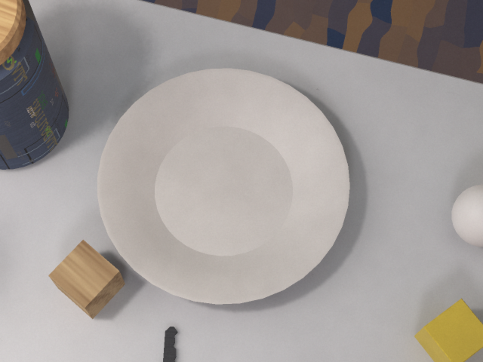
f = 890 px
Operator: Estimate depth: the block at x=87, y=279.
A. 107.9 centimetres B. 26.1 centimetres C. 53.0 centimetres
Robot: C
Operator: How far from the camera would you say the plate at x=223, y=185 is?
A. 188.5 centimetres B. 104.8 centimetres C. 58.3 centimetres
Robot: C
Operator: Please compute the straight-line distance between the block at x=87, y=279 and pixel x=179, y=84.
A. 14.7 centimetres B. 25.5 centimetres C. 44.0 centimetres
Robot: A
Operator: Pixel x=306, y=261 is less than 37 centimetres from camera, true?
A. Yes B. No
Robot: B
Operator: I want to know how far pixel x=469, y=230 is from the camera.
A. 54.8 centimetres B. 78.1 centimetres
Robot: A
